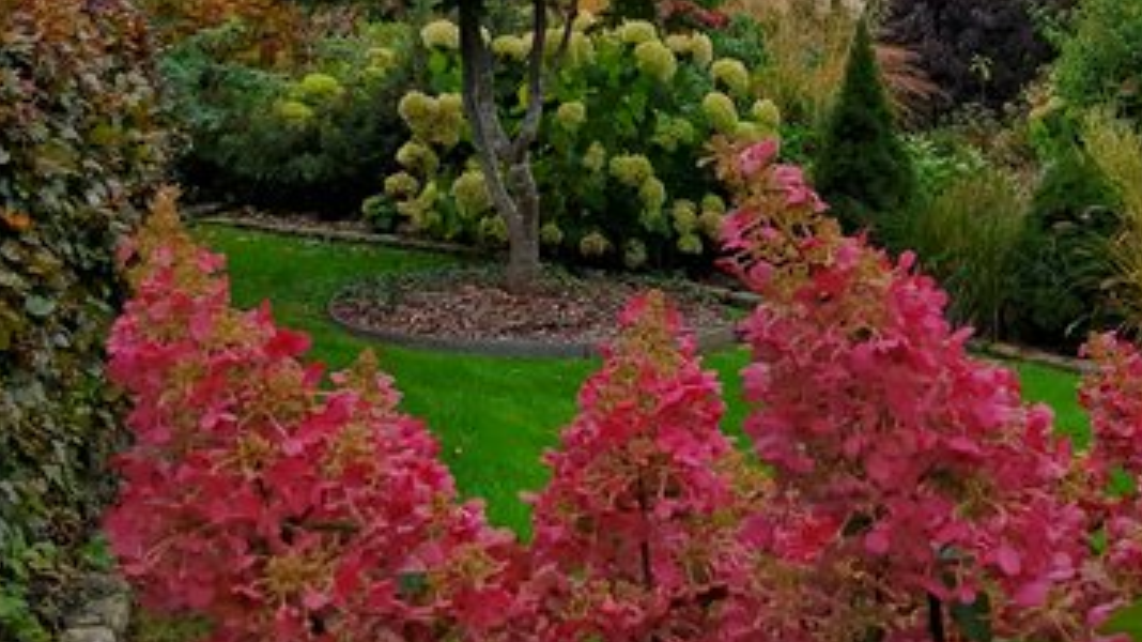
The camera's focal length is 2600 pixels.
> Tell me how far into the scene the hydrangea flower cluster at (886, 438) sits, measured from the camera.
1146mm.
> Actual length of the hydrangea flower cluster at (886, 438), please.
239mm.
